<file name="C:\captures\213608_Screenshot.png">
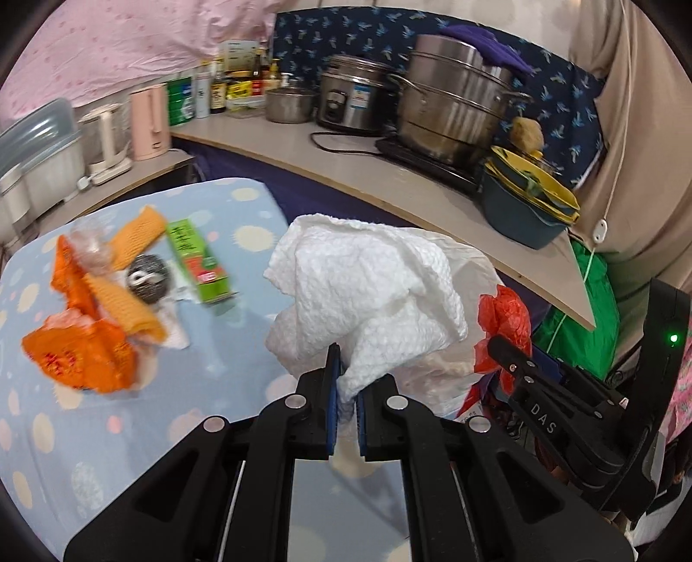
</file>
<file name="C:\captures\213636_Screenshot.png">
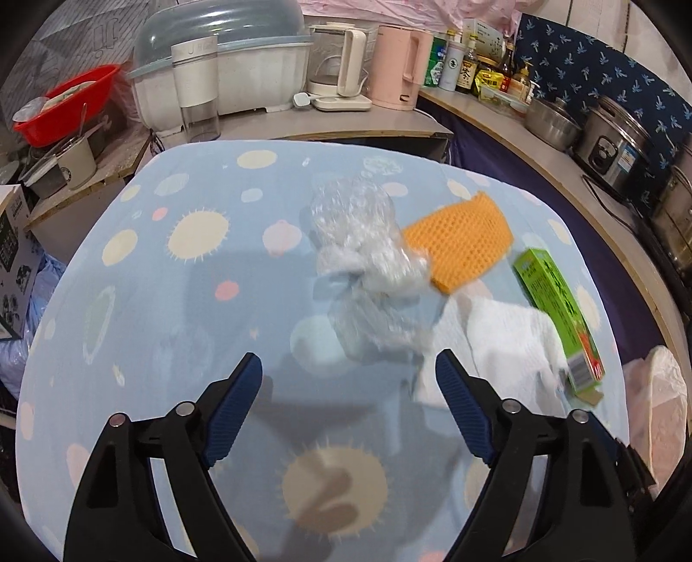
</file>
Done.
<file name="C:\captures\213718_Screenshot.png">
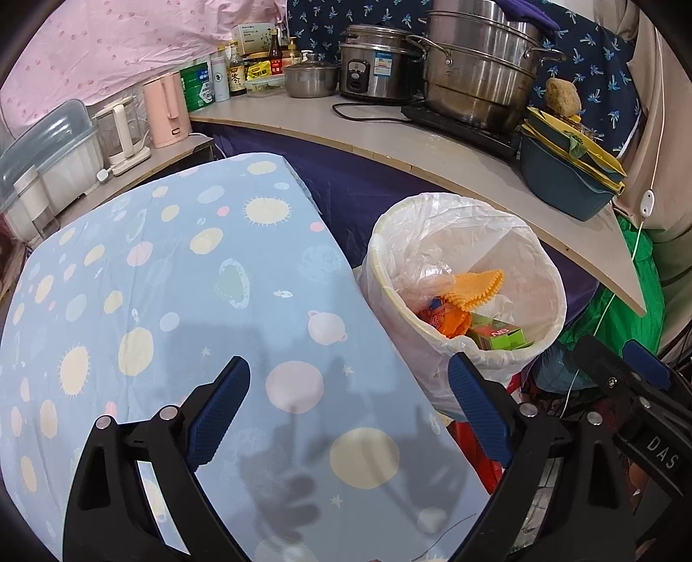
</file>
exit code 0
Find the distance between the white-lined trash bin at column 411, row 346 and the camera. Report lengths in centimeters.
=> 22.9
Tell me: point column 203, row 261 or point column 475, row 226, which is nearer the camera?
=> point column 203, row 261
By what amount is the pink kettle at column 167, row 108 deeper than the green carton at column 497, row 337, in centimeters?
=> 31.1
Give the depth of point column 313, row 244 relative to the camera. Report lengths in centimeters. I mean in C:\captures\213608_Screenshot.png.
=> 11.5
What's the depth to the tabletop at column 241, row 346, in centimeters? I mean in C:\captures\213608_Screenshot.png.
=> 25.7
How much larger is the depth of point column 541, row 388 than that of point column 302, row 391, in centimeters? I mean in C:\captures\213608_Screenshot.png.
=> 2.2
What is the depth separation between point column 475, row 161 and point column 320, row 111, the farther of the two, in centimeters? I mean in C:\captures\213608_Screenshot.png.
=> 14.3
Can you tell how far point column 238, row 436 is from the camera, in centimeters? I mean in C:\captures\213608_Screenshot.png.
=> 6.5
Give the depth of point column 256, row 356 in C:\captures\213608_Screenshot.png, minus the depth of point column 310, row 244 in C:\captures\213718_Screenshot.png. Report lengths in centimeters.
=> -5.7
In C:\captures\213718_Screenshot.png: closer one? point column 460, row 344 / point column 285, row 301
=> point column 460, row 344
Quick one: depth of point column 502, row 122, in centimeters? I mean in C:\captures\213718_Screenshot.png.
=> 44.7
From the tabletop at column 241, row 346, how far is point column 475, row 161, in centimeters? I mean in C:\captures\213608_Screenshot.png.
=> 66.5
